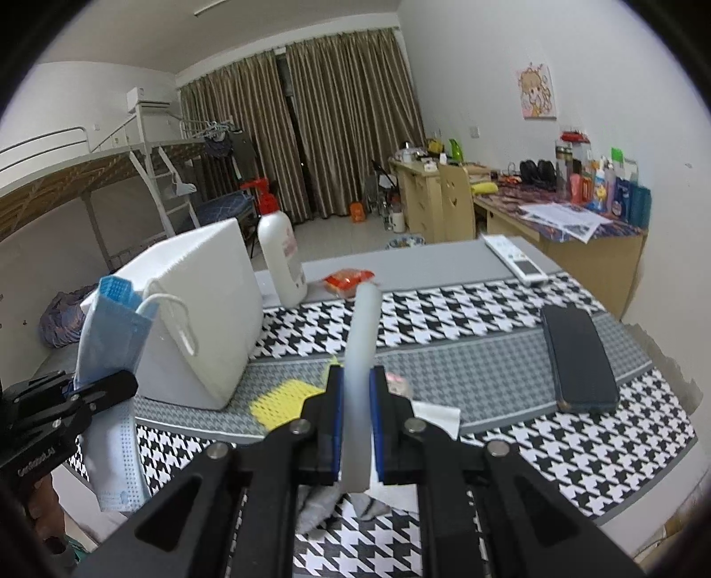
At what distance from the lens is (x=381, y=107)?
296.5cm

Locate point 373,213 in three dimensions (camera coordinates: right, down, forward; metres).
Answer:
(0.243, -1.206, 3.530)

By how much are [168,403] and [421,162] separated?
2582 mm

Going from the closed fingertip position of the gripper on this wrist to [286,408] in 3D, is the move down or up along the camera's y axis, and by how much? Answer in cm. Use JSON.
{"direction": "down", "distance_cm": 5.8}

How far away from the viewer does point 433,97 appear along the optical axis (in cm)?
232.7

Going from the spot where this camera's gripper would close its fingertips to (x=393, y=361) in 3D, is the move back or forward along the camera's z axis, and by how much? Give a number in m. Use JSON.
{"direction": "forward", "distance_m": 0.160}

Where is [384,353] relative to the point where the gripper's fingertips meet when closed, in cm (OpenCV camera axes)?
(3.1, 2.0, 17.6)

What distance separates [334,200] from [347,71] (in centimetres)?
193.3

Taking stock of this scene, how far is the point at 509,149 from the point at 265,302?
1748 millimetres

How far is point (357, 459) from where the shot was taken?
101 millimetres

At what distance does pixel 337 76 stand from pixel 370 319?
3.984 m

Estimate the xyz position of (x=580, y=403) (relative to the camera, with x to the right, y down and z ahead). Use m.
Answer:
(0.204, 0.091, 0.172)

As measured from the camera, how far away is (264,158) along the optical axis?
3296 mm

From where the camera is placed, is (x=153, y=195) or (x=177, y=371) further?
(x=153, y=195)

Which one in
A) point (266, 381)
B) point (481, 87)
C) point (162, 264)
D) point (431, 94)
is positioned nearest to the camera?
point (266, 381)

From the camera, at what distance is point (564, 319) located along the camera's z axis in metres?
0.266

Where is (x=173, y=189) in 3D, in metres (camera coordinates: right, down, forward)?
(-1.480, -0.921, 1.701)

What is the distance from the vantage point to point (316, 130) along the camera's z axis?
10.249ft

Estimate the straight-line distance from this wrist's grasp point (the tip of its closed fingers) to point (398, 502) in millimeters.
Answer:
113

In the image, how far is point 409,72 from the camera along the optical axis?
267.3cm

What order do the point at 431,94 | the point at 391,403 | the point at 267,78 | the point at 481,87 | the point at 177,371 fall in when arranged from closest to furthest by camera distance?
the point at 391,403, the point at 177,371, the point at 481,87, the point at 431,94, the point at 267,78

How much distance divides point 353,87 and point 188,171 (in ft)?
8.707

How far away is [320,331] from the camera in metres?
0.358

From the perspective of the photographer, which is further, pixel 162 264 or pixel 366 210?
pixel 366 210

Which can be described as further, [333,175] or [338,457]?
[333,175]

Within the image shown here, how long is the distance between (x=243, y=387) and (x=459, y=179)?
3.368 feet

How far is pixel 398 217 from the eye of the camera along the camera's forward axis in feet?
8.984
